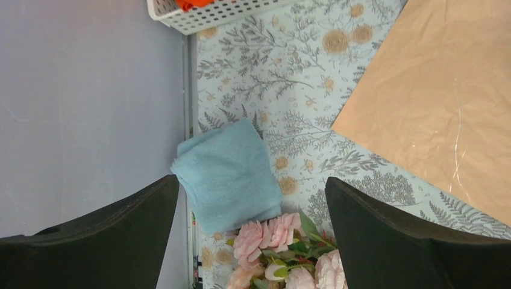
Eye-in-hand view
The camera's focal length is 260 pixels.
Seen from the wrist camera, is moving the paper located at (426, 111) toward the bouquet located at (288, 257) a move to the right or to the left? Left
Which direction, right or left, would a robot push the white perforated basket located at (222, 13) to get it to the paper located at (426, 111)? Right
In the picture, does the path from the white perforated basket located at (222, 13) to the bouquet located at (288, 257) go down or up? Down
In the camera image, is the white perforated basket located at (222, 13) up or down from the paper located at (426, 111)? Up
